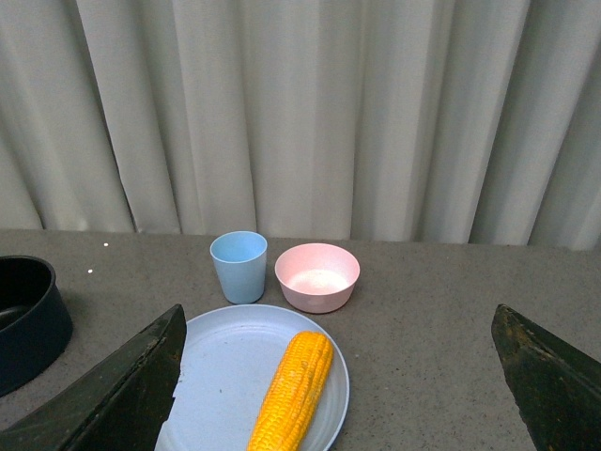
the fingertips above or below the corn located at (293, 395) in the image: above
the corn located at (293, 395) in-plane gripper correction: 16 millimetres left, 239 millimetres down
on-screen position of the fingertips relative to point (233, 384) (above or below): above
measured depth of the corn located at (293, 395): 349 millimetres
